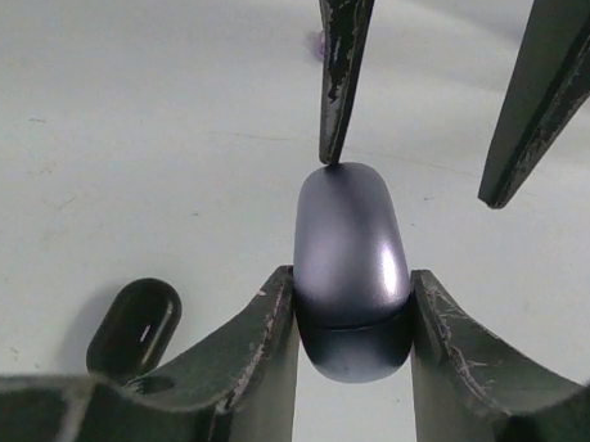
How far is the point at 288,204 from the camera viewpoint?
398mm

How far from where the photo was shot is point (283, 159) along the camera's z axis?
412mm

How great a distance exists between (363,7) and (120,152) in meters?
0.314

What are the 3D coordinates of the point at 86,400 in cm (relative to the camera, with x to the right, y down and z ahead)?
(-1.5, 1.3, 4.2)

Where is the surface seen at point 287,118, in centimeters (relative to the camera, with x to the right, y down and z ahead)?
(-0.5, -7.8, 42.6)

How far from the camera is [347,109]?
0.438ft

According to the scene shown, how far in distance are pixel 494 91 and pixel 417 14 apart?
10.0cm

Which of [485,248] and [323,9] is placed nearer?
[323,9]

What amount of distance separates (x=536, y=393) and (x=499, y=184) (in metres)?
0.079

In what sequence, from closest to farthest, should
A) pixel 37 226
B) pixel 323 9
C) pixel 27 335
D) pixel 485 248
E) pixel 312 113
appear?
pixel 323 9 → pixel 27 335 → pixel 37 226 → pixel 485 248 → pixel 312 113

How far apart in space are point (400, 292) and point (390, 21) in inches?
16.11

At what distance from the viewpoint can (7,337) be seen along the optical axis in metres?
0.345

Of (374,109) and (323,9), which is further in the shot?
(374,109)

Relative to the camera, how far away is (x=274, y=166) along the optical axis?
0.409m

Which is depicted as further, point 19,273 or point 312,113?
point 312,113

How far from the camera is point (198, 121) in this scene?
1.364 feet

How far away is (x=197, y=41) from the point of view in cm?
44.3

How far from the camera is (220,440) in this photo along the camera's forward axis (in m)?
0.068

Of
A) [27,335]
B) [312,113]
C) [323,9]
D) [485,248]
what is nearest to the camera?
[323,9]

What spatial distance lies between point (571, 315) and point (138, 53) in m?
0.380

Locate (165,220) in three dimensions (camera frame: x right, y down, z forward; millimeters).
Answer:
(-85, -1, 383)

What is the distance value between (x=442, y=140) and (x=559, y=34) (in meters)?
0.323

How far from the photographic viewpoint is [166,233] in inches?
14.96
